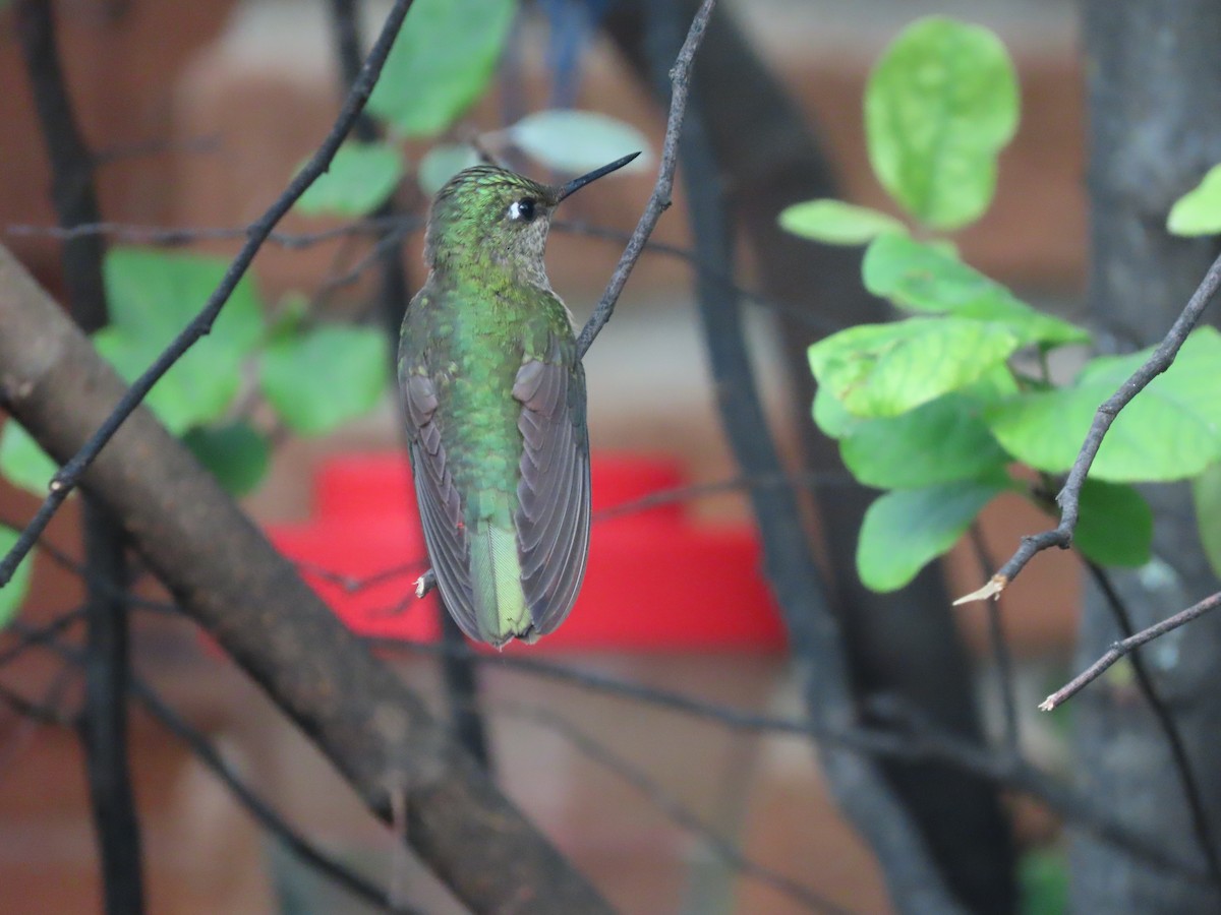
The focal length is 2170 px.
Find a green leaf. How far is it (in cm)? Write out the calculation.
Position in the image: (953, 291)
Endpoints: (866, 256), (1086, 342)
Apparent size = sqrt((1086 - 866)^2 + (342 - 256)^2) = 236 px
True size: about 4.1 cm
Distance from the camera = focal length * true size / apparent size = 2170 * 4.1 / 236 = 37.7 cm
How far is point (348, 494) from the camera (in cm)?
57.3
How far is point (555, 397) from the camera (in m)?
0.421
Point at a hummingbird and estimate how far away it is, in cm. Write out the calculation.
Position in the image: (497, 409)
Endpoints: (486, 167), (508, 639)
Apparent size = sqrt((508 - 486)^2 + (639 - 167)^2) = 473 px
True size: about 9.3 cm
Distance from the camera = focal length * true size / apparent size = 2170 * 9.3 / 473 = 42.7 cm
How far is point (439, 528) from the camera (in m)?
0.386
